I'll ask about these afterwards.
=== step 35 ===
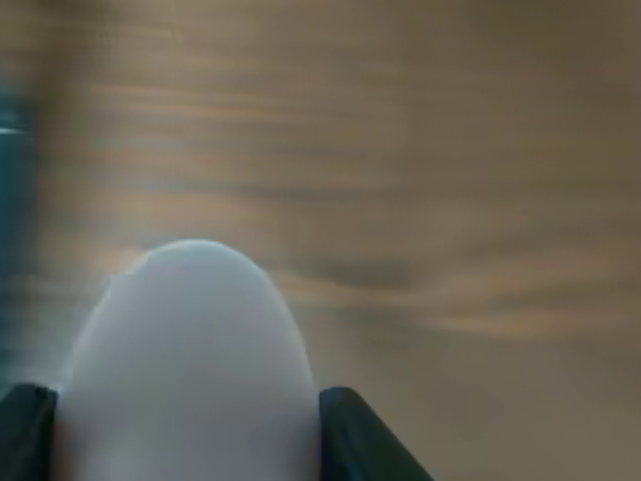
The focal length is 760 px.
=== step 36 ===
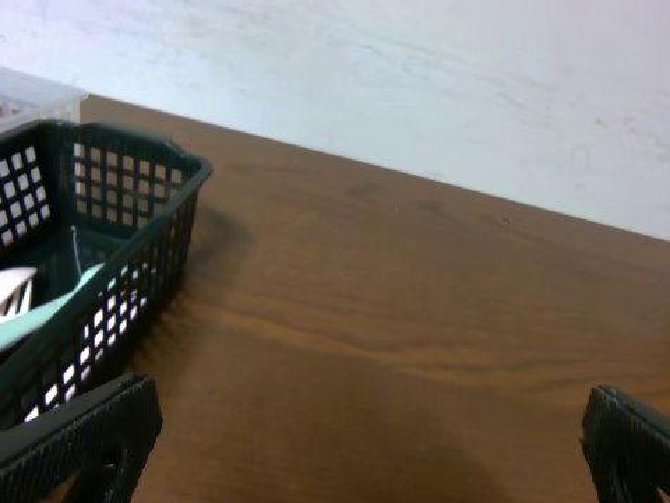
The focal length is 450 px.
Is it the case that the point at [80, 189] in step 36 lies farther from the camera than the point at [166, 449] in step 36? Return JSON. {"answer": true}
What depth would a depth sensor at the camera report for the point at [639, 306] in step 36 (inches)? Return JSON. {"answer_in": 17.8}
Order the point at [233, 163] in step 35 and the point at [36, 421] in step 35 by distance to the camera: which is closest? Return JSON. {"answer": "point at [36, 421] in step 35"}
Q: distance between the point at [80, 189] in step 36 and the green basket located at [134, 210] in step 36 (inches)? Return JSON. {"answer_in": 1.7}
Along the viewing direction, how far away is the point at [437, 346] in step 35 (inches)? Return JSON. {"answer_in": 13.2}
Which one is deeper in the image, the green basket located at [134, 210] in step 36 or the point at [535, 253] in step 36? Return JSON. {"answer": "point at [535, 253] in step 36"}
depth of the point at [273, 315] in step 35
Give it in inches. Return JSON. {"answer_in": 3.9}
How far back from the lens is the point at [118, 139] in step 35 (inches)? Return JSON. {"answer_in": 12.1}
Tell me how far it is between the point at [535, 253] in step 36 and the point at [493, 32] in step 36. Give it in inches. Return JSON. {"answer_in": 10.1}
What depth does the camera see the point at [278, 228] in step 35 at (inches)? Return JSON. {"answer_in": 12.6}
